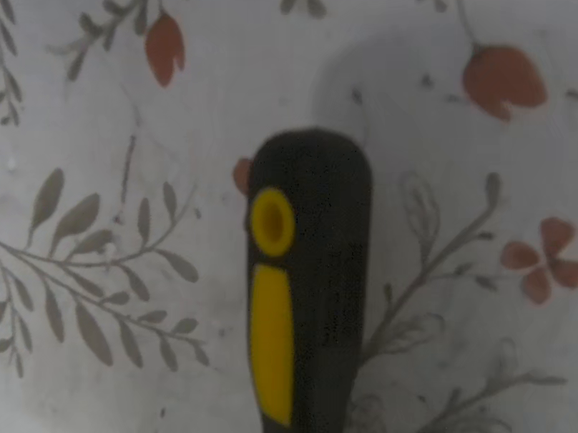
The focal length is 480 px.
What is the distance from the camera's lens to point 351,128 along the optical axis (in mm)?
80

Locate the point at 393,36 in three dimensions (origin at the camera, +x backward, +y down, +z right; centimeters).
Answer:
(-7.7, -2.5, 1.6)

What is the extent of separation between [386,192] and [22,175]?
2.94 inches

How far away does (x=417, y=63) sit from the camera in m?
0.08

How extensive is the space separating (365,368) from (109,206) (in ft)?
0.19

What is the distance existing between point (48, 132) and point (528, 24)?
87mm

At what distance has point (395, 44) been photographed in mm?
77

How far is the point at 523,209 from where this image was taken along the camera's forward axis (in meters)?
0.07

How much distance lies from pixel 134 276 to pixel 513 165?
0.07 metres

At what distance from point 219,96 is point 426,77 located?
35 millimetres

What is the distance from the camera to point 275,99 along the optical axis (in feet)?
0.28

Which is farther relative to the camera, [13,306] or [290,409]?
[13,306]

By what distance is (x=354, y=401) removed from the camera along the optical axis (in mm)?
84

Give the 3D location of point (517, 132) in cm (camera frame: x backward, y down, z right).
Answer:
(-7.3, -1.1, 3.4)

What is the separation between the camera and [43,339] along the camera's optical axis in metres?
0.10

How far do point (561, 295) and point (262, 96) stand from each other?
5.6 cm

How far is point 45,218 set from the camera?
102 millimetres

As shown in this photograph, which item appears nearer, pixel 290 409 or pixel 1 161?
pixel 290 409

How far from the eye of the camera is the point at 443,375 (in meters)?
0.08

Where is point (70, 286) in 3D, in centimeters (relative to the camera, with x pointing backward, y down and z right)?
(-10.1, 1.4, -4.6)
